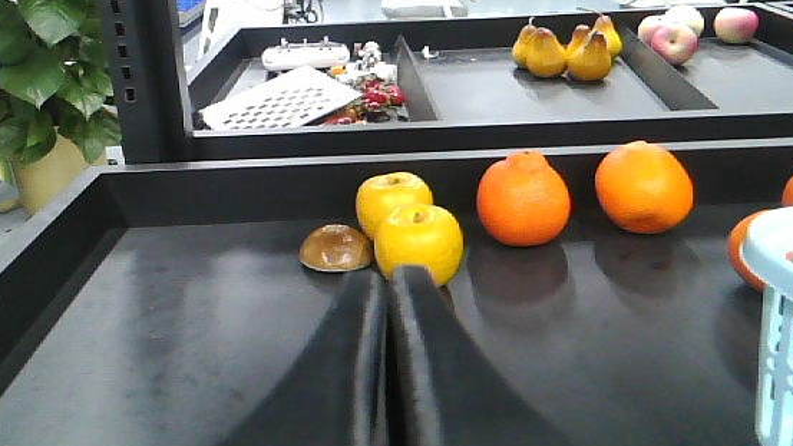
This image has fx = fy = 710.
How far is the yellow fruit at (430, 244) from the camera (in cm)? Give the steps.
True size ≈ 7.9 cm
Edges: (376, 235), (461, 250)
Apparent size = sqrt((461 - 376)^2 + (250 - 235)^2) = 86 px
Distance = focal length * true size / apparent size = 710 * 7.9 / 86 = 65.2 cm
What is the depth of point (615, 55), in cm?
139.6
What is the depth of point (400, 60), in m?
1.390
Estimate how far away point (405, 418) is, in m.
0.086
